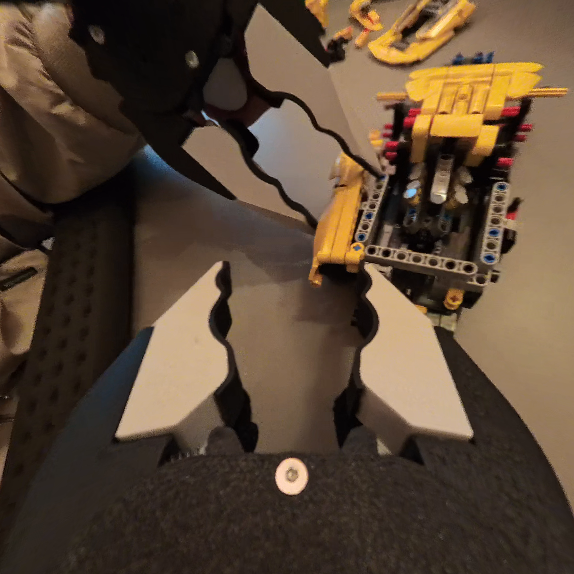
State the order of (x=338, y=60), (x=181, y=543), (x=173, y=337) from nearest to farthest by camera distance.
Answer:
(x=181, y=543) → (x=173, y=337) → (x=338, y=60)

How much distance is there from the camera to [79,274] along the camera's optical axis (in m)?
0.256

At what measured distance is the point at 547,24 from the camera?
0.251 m

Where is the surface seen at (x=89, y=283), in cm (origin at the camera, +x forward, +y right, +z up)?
(24.7, -17.7, 0.2)

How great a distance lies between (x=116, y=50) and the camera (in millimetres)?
131

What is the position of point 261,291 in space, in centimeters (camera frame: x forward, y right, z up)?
(22.0, -2.0, -0.5)

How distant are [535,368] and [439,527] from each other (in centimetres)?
15.3

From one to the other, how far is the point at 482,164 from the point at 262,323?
6.94 inches

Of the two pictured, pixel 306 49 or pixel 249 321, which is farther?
pixel 249 321

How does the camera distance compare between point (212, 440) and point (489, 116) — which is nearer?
point (212, 440)

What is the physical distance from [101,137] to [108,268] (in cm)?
11.9

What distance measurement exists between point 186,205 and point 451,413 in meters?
0.301

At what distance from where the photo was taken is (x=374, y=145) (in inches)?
7.52

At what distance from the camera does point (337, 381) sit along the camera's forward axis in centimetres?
17.3

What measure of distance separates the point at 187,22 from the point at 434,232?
15.8cm

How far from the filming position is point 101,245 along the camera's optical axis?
10.57 inches

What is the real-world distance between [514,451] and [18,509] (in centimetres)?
27.6

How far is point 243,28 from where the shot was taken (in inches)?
5.07

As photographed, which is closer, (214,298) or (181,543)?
(181,543)

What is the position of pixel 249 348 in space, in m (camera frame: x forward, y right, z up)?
(0.202, -0.028, -0.047)

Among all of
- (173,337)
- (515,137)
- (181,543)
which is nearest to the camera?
(181,543)

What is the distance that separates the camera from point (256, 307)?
215 mm

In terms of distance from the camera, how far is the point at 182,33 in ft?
0.416
